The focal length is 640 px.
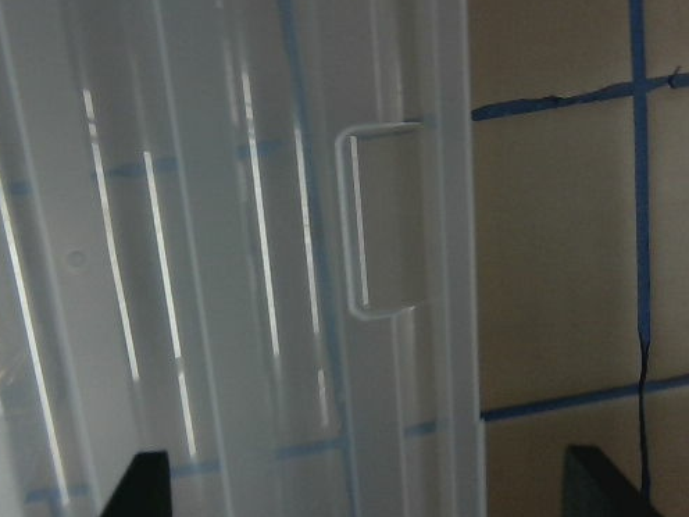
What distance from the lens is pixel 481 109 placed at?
17.90 inches

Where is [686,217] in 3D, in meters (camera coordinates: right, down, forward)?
(0.260, -0.031, 0.495)

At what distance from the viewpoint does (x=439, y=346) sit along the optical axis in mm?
505

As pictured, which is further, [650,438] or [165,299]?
[650,438]

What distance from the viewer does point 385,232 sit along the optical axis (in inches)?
18.64

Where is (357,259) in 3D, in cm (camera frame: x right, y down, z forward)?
(1.0, 0.0, 47.7)

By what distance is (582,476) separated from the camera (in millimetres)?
138

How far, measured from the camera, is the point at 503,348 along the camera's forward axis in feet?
1.676

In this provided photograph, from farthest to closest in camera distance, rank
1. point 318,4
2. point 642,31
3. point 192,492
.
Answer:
point 192,492
point 642,31
point 318,4

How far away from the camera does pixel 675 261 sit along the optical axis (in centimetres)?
50.5

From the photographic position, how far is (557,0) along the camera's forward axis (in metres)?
0.439

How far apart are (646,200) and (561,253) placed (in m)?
0.074

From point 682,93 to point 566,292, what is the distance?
167mm

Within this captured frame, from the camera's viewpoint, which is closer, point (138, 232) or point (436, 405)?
point (138, 232)

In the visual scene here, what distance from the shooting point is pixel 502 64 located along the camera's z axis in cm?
44.7

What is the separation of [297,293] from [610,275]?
241 mm

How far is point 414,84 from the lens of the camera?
1.458 feet

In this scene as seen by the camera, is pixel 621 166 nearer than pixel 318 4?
No

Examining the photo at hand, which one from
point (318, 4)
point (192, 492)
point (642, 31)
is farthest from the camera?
point (192, 492)

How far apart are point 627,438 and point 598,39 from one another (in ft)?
1.057

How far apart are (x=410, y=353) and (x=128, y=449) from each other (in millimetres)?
231

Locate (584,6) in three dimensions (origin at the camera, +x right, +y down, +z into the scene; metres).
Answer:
(0.166, -0.174, 0.442)

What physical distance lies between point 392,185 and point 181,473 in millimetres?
281
